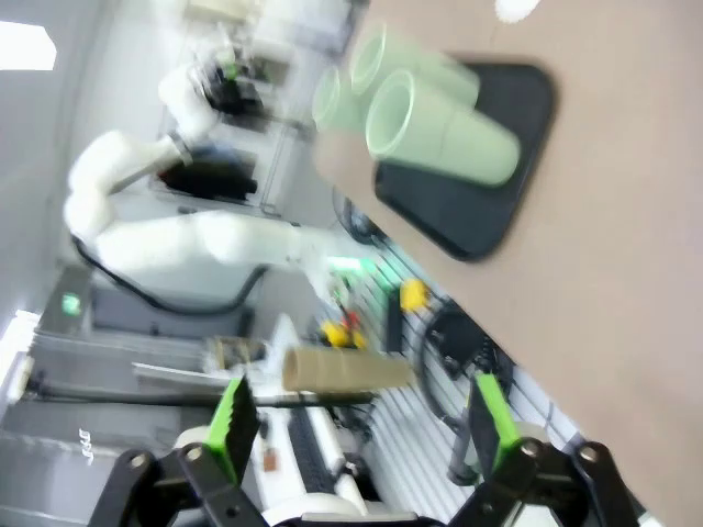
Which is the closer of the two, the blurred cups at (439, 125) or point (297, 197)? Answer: the blurred cups at (439, 125)
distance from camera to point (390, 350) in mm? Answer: 824 mm
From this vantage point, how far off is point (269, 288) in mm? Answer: 4178 mm
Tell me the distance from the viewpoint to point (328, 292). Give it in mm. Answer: 1001 mm
